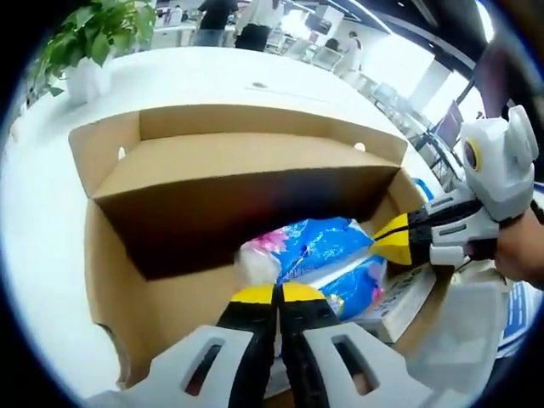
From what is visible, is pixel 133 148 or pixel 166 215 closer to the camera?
pixel 166 215

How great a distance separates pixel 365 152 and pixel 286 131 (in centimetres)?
12.4

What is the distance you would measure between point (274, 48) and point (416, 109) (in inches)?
139.32

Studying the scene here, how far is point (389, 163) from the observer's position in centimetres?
18.4

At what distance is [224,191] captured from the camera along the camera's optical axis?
10.2cm

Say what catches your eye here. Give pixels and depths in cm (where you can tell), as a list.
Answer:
- soft blue tissue pack [327,251]: 13.7 cm
- open cardboard shoe box [102,153]
- white carton [408,293]: 11.7 cm
- potted plant [89,47]

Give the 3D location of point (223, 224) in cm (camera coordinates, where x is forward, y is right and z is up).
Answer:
(12.7, -4.1, -1.6)

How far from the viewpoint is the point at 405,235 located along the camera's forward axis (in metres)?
0.128

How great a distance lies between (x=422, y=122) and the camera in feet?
9.494

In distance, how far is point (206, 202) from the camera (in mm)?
102

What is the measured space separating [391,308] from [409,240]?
6.0 cm

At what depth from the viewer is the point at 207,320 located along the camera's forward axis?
0.377ft

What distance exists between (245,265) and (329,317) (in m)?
0.080

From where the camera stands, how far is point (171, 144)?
14.9 centimetres

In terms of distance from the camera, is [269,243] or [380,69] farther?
[380,69]

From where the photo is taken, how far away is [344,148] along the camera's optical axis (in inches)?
8.79

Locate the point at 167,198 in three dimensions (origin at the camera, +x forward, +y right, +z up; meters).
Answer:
(0.085, -0.061, 0.002)
